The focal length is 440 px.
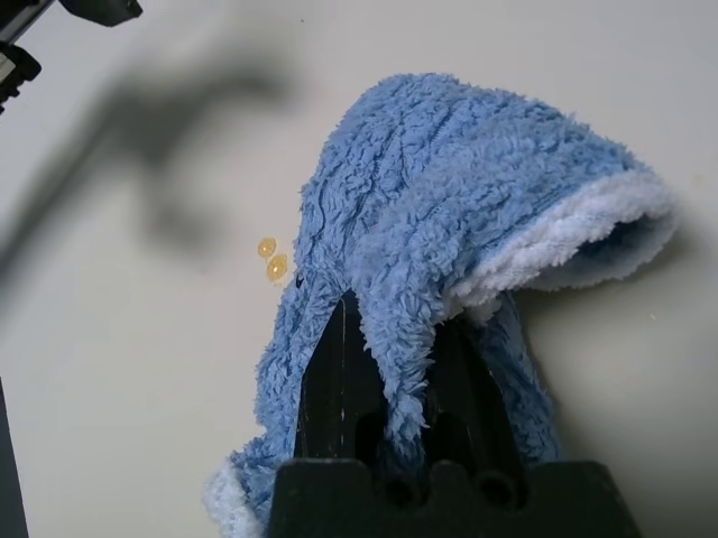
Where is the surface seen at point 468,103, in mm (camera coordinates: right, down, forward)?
(29, -41, 108)

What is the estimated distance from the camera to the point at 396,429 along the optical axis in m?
0.083

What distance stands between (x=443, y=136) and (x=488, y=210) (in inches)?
1.04

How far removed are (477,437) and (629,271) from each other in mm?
67

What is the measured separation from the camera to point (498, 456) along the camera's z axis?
2.79 inches

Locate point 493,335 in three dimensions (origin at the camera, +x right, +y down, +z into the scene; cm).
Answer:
(3.5, 1.7, 11.1)

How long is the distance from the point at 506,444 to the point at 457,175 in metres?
0.056

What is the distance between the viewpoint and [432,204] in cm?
9.6

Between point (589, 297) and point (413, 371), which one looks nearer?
point (413, 371)

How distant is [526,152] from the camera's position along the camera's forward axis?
9.5 centimetres

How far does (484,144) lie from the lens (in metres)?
0.100

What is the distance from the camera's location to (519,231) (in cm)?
9.3

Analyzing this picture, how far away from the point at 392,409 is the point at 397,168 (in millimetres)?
58

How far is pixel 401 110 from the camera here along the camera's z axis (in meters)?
0.114

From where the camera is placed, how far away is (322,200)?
0.117 metres

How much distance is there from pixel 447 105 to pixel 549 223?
40mm

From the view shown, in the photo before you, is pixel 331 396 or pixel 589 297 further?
pixel 589 297

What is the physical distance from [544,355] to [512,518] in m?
0.068

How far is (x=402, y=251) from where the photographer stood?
0.310 ft

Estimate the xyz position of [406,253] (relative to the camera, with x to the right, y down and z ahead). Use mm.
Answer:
(11, -3, 94)
